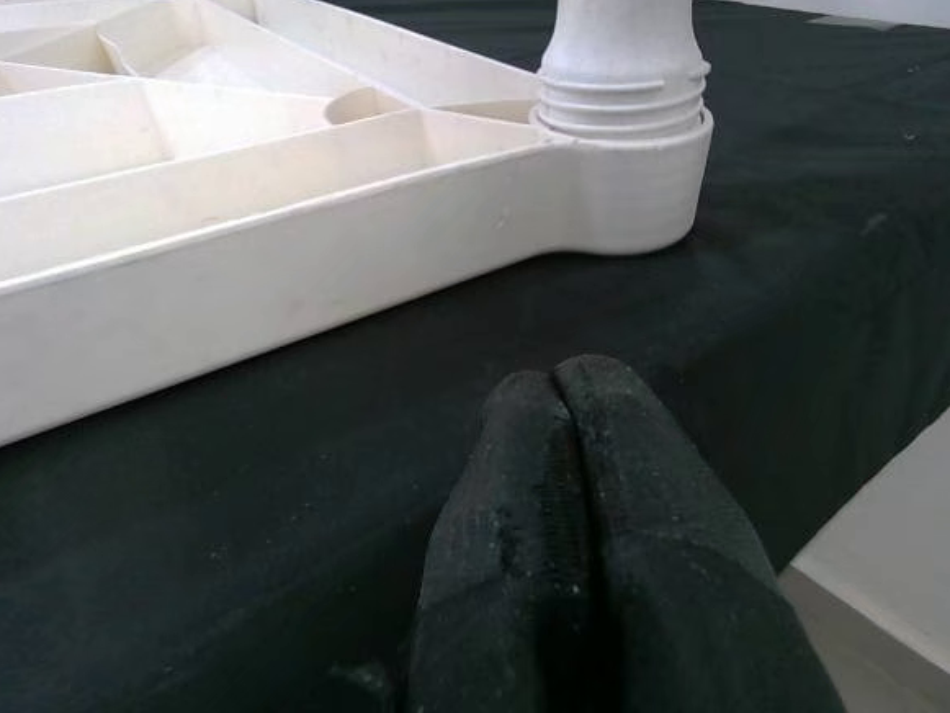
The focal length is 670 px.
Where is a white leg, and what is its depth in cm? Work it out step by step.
Position in the image: (625, 67)
Opposite edges: (543, 89), (703, 89)
Size in the image = 703 - 543 = 160 px
Actual size ≈ 4.6 cm
Distance = focal length × actual size / size in the image = 670 × 4.6 / 160 = 19.3 cm
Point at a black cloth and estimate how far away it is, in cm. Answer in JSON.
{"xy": [208, 545], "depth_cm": 12.7}
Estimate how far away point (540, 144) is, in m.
0.21
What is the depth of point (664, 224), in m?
0.20
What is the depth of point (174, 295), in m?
0.15
